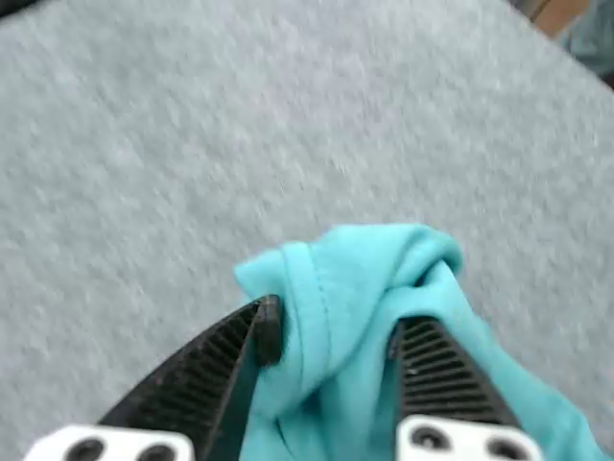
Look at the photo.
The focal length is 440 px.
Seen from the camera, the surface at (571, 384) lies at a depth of 24.2 cm.
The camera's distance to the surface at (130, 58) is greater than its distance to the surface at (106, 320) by 5.0 cm.
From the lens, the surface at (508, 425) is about 7.8 cm away.
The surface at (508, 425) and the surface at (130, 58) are 28.4 cm apart.
